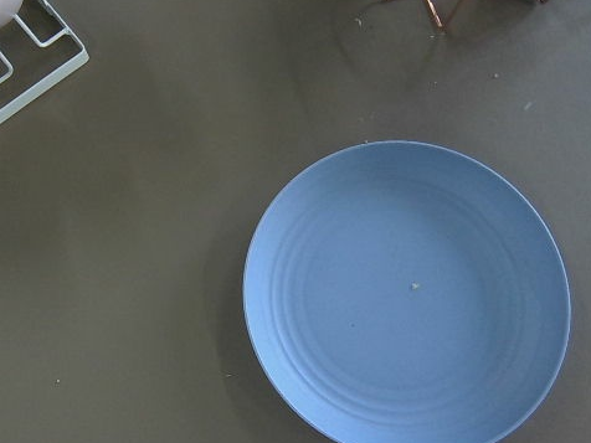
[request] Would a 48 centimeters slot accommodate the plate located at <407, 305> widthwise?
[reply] yep
